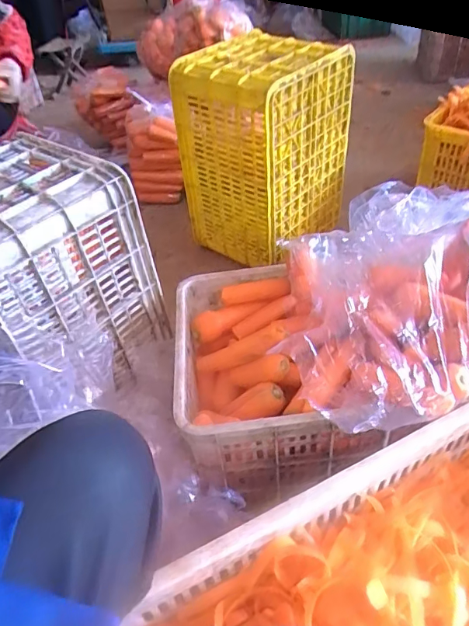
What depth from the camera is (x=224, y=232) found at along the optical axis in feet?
4.29

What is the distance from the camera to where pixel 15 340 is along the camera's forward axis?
26.78 inches

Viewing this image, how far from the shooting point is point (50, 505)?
0.38m

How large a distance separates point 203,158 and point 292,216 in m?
0.27

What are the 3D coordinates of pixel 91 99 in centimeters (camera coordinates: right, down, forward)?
(-52.6, -78.5, 170.5)

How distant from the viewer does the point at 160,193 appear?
5.209ft

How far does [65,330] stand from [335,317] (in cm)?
42.7

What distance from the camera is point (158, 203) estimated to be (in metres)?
1.60

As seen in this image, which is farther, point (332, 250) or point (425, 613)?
point (332, 250)

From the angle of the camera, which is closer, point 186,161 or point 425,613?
point 425,613

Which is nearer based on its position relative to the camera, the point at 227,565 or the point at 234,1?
the point at 227,565

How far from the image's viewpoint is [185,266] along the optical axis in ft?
4.72

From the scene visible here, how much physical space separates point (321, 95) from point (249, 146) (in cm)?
21.0

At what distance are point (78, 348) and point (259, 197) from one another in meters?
0.59

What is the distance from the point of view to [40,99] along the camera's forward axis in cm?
241.9

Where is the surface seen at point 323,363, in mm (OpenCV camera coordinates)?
(137, 78, 715)

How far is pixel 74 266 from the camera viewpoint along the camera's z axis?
0.72m

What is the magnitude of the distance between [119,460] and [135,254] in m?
0.45

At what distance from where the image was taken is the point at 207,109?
3.500 feet

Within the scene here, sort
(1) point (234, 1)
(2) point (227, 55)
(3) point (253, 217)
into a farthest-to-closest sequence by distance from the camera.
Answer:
(1) point (234, 1), (3) point (253, 217), (2) point (227, 55)

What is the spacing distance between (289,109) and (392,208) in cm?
30.5

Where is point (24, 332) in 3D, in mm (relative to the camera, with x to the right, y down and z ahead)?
(-311, 29, 688)

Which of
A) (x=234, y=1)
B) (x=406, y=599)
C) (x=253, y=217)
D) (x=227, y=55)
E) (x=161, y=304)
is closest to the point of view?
(x=406, y=599)
